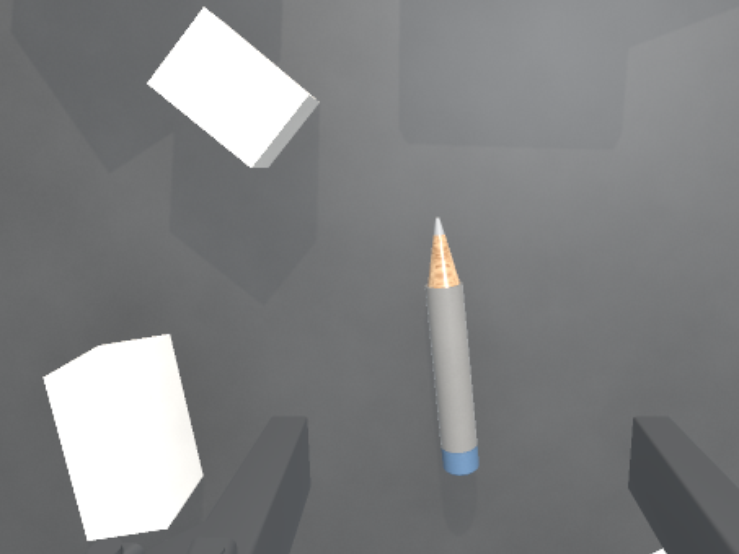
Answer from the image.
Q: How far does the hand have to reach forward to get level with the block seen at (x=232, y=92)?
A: 6.3 centimeters
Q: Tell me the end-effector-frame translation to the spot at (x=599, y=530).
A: right 5.7 centimeters, down 7.8 centimeters, forward 7.8 centimeters
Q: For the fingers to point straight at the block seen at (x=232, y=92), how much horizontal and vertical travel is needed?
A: left 6.8 centimeters, up 8.3 centimeters
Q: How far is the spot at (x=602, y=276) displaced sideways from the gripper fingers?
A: right 5.4 centimeters
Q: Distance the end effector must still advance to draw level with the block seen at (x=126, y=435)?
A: 4.5 centimeters
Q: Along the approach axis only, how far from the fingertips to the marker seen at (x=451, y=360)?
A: 6.8 centimeters
